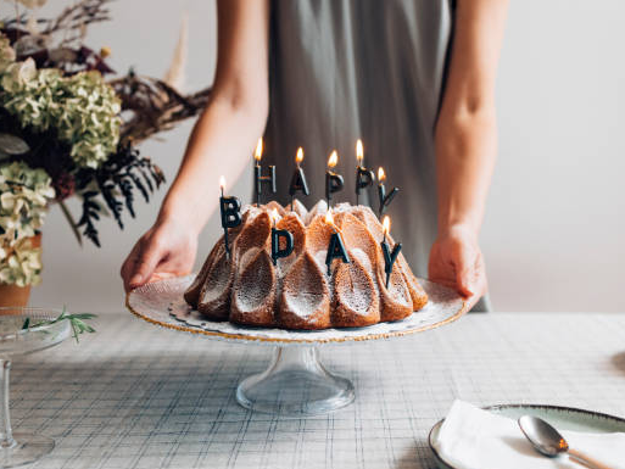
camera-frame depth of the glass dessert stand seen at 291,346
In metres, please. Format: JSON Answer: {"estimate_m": 0.955}
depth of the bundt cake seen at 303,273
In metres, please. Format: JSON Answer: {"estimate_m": 1.003}
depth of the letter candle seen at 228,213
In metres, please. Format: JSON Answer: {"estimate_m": 1.029}
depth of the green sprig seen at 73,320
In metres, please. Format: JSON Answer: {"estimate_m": 0.907}
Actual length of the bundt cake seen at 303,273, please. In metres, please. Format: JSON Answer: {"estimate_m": 0.204}
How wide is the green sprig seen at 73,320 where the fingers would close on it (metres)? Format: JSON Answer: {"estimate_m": 0.030}
